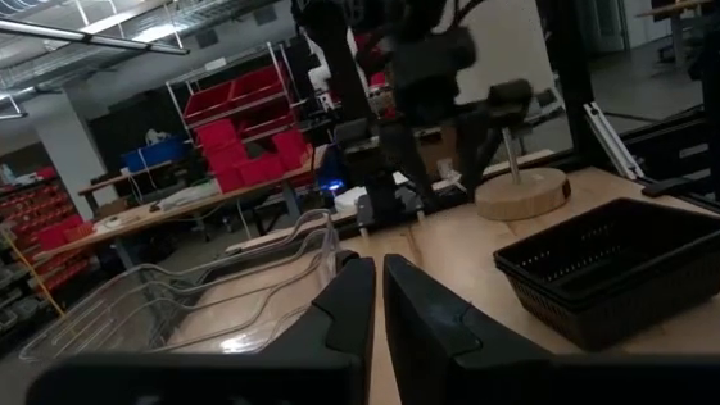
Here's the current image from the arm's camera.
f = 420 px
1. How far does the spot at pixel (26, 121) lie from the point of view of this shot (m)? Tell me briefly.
Approximately 4.444 meters.
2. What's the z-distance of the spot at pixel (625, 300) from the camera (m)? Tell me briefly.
Roughly 0.326 meters from the viewpoint.
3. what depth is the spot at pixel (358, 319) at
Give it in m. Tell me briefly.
Close to 0.069 meters.
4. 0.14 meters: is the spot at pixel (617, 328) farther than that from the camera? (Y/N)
Y
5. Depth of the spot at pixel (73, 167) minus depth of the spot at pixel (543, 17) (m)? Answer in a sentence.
It's 3.839 meters deeper.
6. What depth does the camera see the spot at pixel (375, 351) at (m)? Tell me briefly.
Maybe 0.414 meters.
